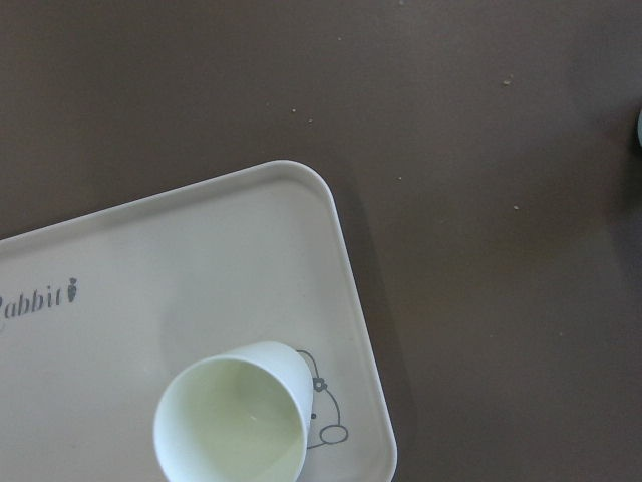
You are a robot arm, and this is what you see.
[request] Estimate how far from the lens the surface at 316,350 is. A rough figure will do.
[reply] approximately 30 centimetres
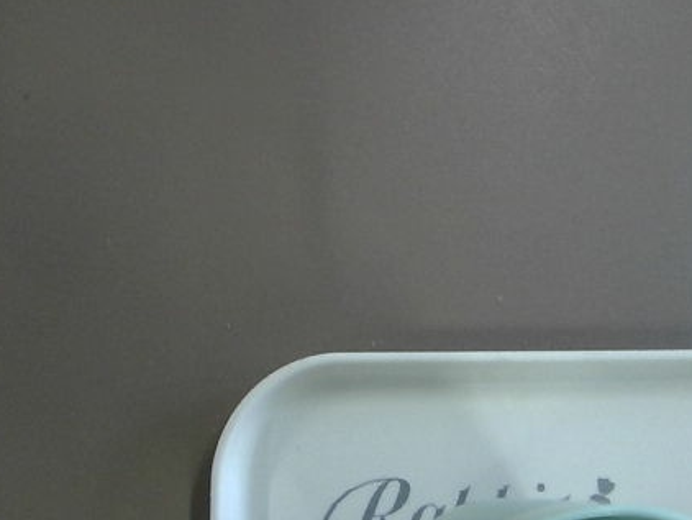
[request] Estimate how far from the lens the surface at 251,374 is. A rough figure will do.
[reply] approximately 22 centimetres
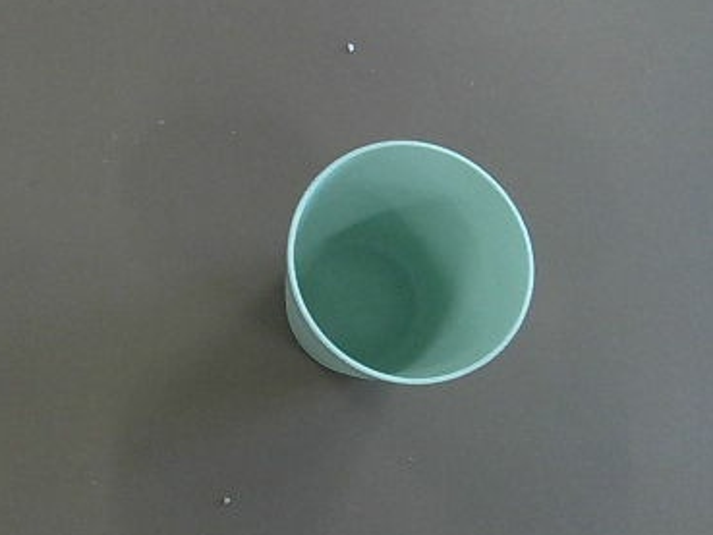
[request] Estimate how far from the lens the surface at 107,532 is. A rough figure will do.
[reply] approximately 32 centimetres
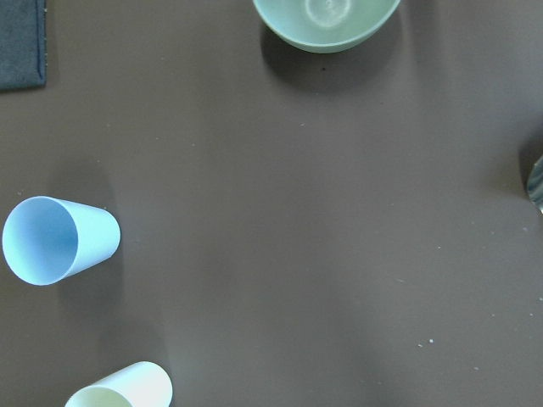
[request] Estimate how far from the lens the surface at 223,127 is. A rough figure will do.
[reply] approximately 38 centimetres
